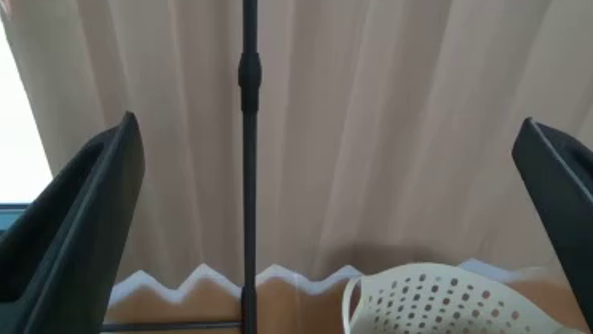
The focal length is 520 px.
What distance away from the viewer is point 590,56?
101.4cm

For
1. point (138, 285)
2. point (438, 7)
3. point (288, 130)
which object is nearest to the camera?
point (438, 7)

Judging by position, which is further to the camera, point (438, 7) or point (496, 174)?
point (496, 174)

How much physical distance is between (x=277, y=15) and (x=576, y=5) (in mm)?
539

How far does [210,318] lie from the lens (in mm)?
1364

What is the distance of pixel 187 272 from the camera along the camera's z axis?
4.642 ft

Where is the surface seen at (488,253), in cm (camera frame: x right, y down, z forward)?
(55.1, 24.8, 149.5)

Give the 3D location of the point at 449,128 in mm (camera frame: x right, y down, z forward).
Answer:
(327, -82, 1107)

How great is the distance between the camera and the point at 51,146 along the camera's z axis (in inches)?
40.61

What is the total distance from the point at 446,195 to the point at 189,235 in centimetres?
65.3

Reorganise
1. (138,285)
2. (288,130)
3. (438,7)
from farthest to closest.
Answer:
(138,285) > (288,130) > (438,7)

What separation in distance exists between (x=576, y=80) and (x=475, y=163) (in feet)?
0.90

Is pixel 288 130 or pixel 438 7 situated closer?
pixel 438 7

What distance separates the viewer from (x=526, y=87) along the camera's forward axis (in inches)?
41.51

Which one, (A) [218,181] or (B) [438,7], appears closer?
(B) [438,7]

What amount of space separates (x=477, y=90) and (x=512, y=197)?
1.326 ft

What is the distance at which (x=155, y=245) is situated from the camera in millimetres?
1273

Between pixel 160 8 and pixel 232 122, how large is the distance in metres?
0.26

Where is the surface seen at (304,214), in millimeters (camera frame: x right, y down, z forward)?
(20, 119, 1289)

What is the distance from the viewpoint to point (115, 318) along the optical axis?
1.34 meters

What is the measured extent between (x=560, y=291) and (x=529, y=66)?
823 millimetres

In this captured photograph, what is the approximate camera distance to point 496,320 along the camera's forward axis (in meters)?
1.17

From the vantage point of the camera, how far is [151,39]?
0.91 m
